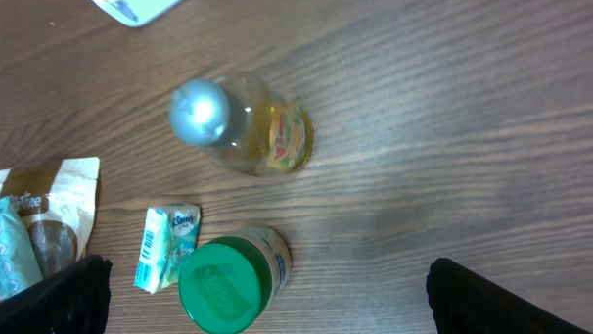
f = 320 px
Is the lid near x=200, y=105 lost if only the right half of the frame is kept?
Yes
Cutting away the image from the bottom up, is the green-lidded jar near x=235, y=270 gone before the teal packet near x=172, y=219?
Yes
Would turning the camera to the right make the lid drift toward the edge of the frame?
Yes
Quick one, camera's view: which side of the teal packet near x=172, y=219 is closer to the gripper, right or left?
Right
